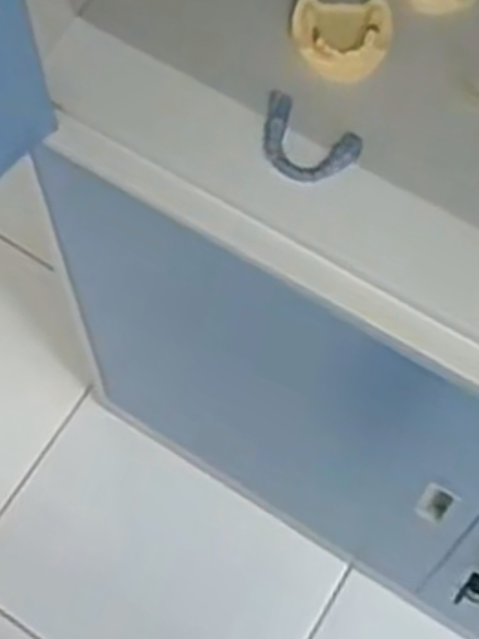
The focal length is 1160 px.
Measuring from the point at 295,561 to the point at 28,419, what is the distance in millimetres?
369

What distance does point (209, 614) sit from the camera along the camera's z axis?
1.471 meters

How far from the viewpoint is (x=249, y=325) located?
147.9 centimetres

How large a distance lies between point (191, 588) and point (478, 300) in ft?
2.607

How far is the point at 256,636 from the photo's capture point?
1.458 meters

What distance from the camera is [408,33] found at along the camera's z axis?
84.6cm

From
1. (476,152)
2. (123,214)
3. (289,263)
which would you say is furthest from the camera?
(123,214)

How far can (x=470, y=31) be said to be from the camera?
847 mm

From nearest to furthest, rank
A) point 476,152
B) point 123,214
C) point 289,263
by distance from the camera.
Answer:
point 289,263 < point 476,152 < point 123,214

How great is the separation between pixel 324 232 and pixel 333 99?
10.1 centimetres

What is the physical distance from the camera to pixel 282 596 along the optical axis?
145.9cm

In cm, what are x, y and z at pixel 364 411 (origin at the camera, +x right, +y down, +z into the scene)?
(15.6, 11.3, 149.1)

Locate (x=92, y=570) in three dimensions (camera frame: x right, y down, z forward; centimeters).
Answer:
(-18.4, 31.0, 148.5)

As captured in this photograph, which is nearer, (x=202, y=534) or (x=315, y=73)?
(x=315, y=73)

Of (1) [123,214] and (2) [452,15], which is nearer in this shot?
(2) [452,15]

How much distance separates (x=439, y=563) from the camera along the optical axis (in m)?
1.446

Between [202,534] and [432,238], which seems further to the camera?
[202,534]

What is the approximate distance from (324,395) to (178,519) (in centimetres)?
23.9

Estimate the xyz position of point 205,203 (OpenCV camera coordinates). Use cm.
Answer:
(-2.1, -7.3, 72.4)

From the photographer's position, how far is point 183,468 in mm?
1488

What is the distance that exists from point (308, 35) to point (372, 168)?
11.3cm

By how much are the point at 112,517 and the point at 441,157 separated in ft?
2.683

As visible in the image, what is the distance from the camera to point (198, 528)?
1.487m
